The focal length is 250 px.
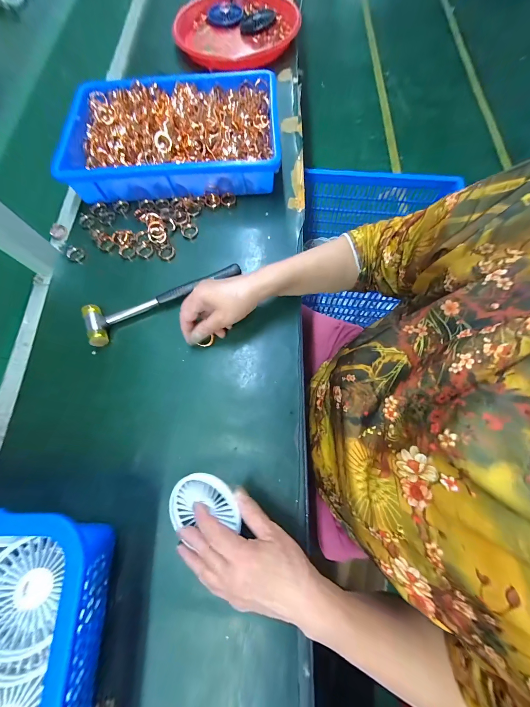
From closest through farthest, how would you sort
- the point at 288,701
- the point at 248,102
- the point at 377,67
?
1. the point at 288,701
2. the point at 248,102
3. the point at 377,67

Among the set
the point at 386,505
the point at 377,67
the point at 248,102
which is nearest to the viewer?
the point at 386,505

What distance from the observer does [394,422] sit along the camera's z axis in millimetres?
219

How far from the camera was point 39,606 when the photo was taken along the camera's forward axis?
0.225 metres

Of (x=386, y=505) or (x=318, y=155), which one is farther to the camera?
(x=318, y=155)

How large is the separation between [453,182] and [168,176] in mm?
1003

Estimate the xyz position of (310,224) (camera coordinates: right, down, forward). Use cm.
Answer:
(20.2, -57.2, 110.0)

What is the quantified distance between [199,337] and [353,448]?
0.234m

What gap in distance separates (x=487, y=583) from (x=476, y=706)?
147 millimetres

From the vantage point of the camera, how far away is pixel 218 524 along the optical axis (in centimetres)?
26.3

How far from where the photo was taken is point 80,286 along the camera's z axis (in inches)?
16.83

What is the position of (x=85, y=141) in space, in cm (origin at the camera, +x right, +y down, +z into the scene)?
(-31.8, -37.5, 43.8)

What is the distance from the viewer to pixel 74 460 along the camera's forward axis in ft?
1.076

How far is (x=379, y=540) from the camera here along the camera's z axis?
0.217m

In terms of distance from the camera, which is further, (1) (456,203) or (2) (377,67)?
(2) (377,67)

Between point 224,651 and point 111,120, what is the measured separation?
768 millimetres

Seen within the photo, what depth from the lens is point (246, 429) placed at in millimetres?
333

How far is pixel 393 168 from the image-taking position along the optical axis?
58.55 inches

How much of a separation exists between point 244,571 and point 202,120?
25.67 inches

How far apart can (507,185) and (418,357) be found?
0.456ft

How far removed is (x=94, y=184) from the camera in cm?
40.4

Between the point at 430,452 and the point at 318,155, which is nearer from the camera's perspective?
the point at 430,452

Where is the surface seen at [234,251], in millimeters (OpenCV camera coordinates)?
(-51, -169, 409)
